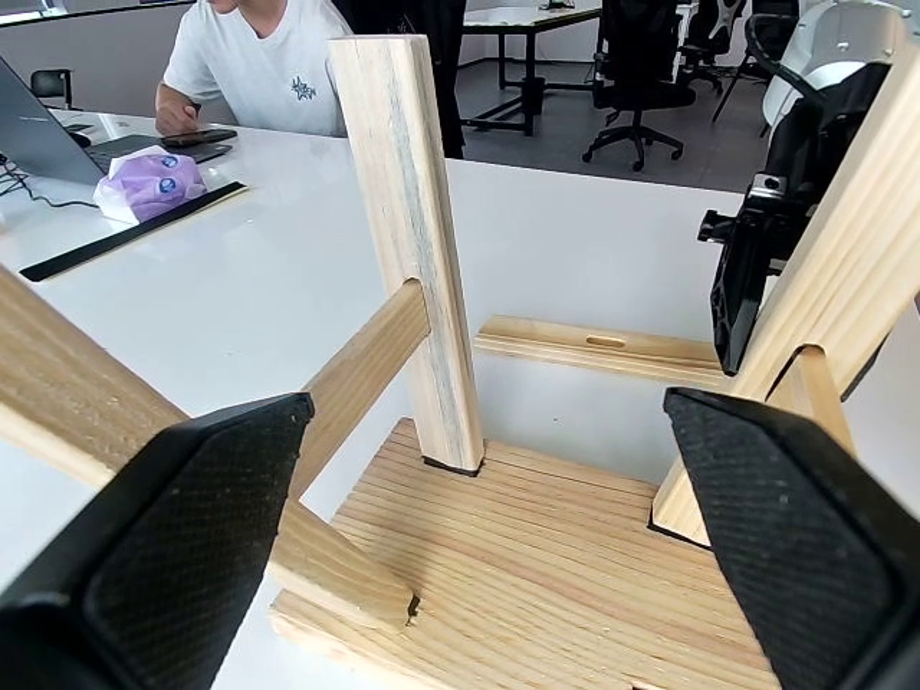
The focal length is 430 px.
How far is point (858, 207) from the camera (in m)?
0.138
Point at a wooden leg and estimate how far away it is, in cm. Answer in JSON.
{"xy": [384, 82], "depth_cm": 16.5}
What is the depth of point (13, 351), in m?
0.088
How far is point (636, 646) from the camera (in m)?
0.195
